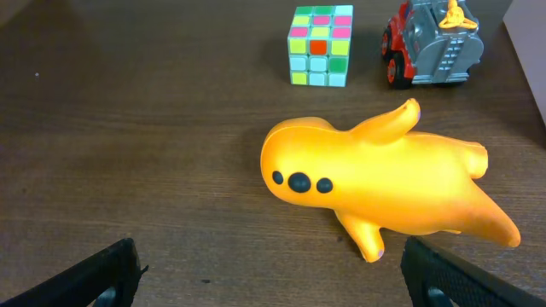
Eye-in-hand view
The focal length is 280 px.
So how far away from us is pixel (x=451, y=164) in this picture (cm)? Answer: Roughly 15.7 cm.
Measure how far the orange toy at (x=385, y=184) and the cube at (x=322, y=45) are from each other. (in cm) Answer: Straight line: 14.9 cm.
Distance of the orange toy at (x=385, y=184) from camera < 10 cm? Answer: Nope
Checking: how far is the cube at (x=322, y=45) from my camera right now (cm)? Answer: About 25.1 cm.
Is pixel (x=15, y=37) nearer the camera than pixel (x=480, y=154), or is it the reverse? Answer: Pretty sure it's pixel (x=480, y=154).
Pixel (x=154, y=155): more than 14 cm from the lens or not? Answer: Yep
Can you estimate how far pixel (x=451, y=164) is from pixel (x=15, y=37) (cm)? Answer: 65.8 cm or so.
For this image, determine the depth of pixel (x=47, y=241). (in cm) Answer: Roughly 23.0 cm.
